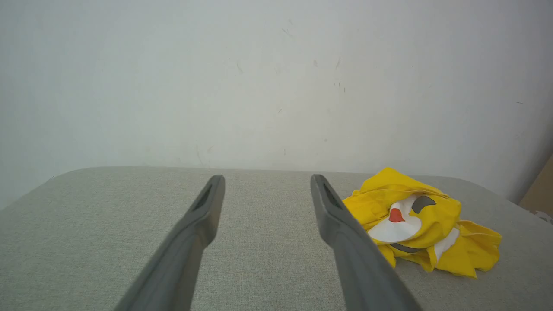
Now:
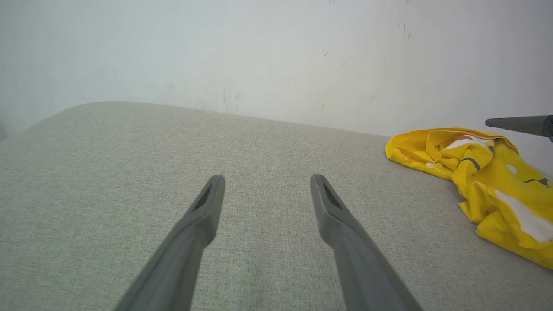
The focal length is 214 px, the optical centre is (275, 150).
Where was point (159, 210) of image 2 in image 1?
[138, 263]
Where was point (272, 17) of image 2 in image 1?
[232, 85]
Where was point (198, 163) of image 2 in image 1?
[171, 219]
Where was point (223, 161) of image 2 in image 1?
hidden
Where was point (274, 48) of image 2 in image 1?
[237, 109]
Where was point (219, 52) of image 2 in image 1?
[190, 115]
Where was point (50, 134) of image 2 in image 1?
[39, 206]
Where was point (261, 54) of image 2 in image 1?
[226, 115]
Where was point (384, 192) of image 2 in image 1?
hidden
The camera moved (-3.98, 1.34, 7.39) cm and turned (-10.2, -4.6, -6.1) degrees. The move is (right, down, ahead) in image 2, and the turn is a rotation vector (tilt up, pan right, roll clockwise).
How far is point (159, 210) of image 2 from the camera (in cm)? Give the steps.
Match in image 1: (138, 263)
Lens distortion: small
Corrected for the turn = (138, 263) rotated by (10.2, 4.6, 6.1) degrees = (161, 202)
Disparity in y = 202 − 210 = -8 px, too small to triangulate
Estimated depth ≈ 20.0 cm
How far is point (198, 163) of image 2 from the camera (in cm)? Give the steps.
Match in image 1: (171, 219)
Lens distortion: small
Corrected for the turn = (171, 219) rotated by (10.2, 4.6, 6.1) degrees = (190, 168)
Disparity in x = 190 − 198 = -8 px, too small to triangulate
Estimated depth ≈ 26.4 cm
